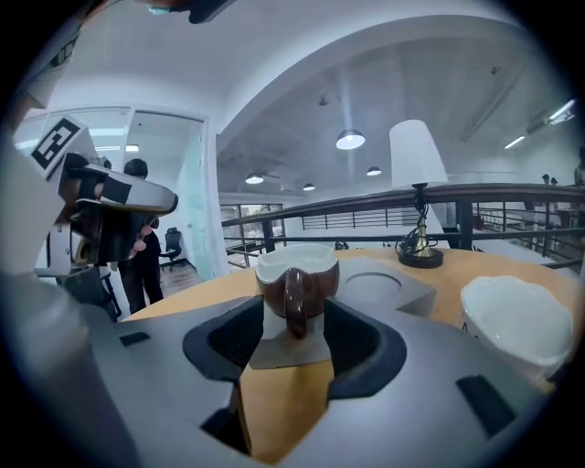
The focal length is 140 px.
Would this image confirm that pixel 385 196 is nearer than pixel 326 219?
Yes

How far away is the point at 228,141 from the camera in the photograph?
5.280 feet

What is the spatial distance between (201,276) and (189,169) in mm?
1617

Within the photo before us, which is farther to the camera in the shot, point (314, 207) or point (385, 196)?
point (314, 207)

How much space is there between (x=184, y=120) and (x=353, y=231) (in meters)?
6.22

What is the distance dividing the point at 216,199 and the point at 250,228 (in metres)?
4.40

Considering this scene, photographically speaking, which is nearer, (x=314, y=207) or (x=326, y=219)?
(x=314, y=207)

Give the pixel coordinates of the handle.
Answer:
(296, 306)

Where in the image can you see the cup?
(296, 271)

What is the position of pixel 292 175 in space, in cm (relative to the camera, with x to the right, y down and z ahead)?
(-0.8, -209.4, 488.7)

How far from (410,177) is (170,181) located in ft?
16.52

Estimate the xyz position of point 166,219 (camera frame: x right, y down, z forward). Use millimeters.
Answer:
(-3660, -349, 3217)

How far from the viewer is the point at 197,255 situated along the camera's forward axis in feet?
5.96

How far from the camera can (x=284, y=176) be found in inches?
185.66

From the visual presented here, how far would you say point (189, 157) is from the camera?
1.62 metres

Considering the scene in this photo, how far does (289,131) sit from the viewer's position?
3192 millimetres

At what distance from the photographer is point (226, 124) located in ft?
4.30

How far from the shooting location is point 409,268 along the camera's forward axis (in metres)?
0.28

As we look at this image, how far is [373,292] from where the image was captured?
155 millimetres
